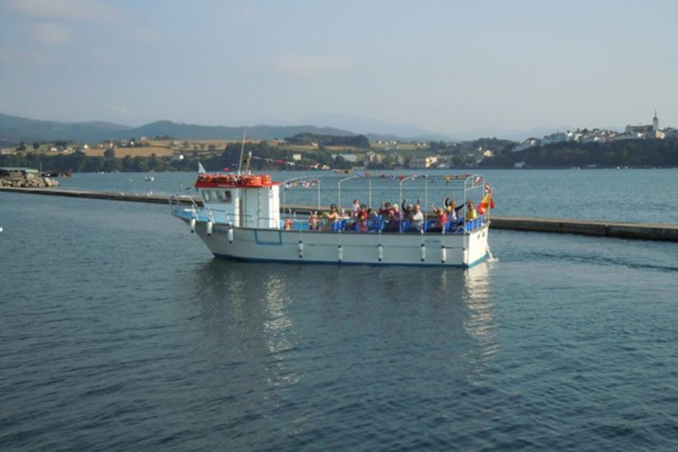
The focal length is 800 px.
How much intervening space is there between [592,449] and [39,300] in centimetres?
1952

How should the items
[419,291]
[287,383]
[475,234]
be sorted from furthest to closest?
[475,234], [419,291], [287,383]

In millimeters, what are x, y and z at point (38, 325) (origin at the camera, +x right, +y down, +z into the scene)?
(-8692, 2865, 23125)

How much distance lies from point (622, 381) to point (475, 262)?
16810 millimetres

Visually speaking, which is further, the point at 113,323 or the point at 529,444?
the point at 113,323

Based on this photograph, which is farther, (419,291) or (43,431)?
(419,291)

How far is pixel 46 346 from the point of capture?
68.1 feet

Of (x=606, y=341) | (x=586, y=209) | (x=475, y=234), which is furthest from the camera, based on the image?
(x=586, y=209)

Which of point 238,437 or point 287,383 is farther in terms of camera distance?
point 287,383

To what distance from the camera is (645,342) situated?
815 inches

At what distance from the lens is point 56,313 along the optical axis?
24.9m

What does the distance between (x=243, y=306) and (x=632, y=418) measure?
46.3ft

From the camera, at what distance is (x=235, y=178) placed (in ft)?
119

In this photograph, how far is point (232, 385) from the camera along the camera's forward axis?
57.6ft

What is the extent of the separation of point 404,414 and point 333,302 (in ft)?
36.1

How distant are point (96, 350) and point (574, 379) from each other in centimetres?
1172

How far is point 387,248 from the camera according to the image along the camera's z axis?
3366 cm

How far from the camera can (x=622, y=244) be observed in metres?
40.7

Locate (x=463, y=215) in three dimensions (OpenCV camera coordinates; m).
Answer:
(5.72, -0.47, 36.78)

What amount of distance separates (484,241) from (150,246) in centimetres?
1875

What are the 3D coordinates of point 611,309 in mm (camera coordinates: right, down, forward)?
(8489, 2589, 24891)

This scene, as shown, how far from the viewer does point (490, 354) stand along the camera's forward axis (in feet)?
65.1

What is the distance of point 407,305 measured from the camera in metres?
26.1
